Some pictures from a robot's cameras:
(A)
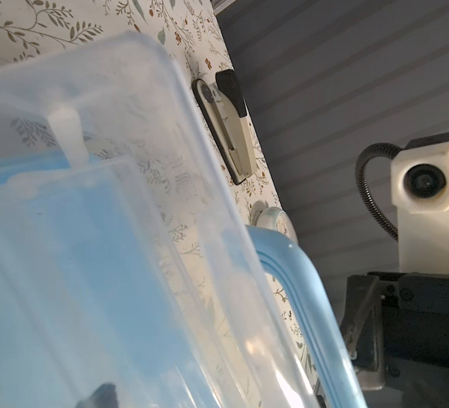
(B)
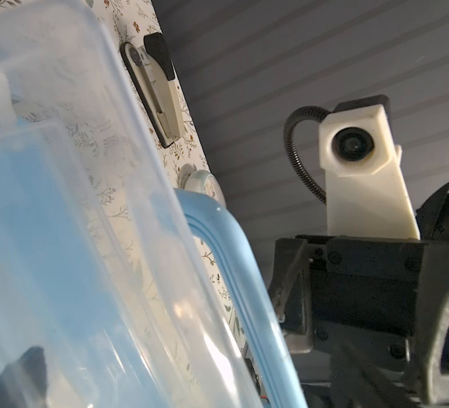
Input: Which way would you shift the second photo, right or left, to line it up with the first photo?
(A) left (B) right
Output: B
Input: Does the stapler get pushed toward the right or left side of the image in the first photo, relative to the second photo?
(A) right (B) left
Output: A
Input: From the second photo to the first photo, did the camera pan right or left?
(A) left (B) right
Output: A
